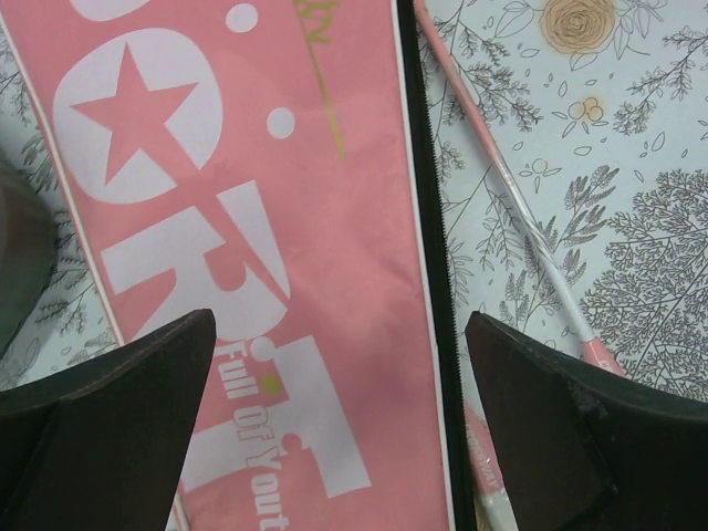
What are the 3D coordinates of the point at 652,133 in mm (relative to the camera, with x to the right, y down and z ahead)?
(164, -73, 229)

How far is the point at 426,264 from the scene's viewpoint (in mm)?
212

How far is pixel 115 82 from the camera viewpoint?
242 mm

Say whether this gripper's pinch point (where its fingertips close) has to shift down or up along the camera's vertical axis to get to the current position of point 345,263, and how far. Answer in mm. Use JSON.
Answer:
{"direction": "up", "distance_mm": 21}

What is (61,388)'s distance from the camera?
8.0cm

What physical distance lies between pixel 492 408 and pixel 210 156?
187 mm

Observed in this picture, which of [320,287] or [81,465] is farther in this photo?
[320,287]

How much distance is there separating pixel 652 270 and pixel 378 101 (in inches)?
6.59

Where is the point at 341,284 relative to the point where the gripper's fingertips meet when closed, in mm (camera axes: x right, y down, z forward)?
(-1, -10, 70)

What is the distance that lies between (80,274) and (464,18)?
0.276m

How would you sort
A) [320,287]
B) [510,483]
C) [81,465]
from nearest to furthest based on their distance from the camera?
1. [81,465]
2. [510,483]
3. [320,287]

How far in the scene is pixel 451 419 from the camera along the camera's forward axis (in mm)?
209

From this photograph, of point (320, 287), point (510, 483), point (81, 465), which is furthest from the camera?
point (320, 287)

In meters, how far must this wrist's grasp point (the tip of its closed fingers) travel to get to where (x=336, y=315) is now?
0.071

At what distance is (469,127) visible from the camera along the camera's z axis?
24.2cm

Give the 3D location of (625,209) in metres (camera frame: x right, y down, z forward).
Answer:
(0.149, -0.032, 0.229)

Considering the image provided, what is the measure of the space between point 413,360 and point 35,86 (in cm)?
26.9

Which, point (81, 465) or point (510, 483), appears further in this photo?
point (510, 483)

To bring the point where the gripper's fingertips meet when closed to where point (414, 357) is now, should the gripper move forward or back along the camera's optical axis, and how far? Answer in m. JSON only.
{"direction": "forward", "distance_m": 0.064}

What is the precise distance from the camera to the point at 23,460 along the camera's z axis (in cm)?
6.2

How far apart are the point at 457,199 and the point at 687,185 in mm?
119

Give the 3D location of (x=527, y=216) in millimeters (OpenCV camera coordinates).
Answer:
(92, -27, 219)

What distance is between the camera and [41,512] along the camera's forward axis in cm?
6.9

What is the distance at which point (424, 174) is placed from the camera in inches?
8.45

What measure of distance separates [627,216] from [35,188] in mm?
351

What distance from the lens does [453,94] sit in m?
0.245

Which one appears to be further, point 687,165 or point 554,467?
point 687,165
